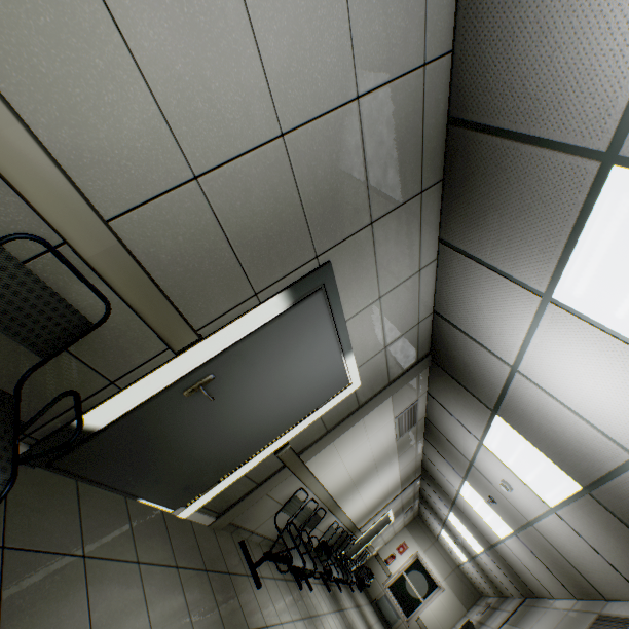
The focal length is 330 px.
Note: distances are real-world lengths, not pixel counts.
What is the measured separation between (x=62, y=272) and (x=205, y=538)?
3.10 metres

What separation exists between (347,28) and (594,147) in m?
1.33

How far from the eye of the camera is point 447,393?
455 cm

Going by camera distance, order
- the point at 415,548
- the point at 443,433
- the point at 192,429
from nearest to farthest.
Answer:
the point at 192,429, the point at 443,433, the point at 415,548

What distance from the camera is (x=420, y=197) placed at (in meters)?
2.50

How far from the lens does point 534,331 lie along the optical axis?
2.59 m

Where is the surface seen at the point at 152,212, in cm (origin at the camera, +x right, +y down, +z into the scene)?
(-75, -48, 153)

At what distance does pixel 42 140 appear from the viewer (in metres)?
1.20

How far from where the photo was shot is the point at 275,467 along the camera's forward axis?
12.4ft

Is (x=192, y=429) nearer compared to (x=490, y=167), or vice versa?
(x=490, y=167)

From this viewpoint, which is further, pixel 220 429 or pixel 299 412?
pixel 299 412

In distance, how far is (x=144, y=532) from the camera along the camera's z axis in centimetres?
254

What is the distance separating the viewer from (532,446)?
139 inches

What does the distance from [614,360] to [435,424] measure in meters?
3.92

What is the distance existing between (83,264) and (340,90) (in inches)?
59.7

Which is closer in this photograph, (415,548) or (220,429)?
(220,429)

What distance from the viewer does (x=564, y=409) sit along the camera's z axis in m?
2.78

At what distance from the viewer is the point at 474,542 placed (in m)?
7.99

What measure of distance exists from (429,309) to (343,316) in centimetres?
134

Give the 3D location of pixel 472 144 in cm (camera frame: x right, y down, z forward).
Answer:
(103, -111, 212)

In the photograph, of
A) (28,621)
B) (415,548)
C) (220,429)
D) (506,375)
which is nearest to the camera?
(28,621)

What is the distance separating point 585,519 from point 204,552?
3909 mm

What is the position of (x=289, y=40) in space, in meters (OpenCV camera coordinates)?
(-0.11, -1.21, 1.43)
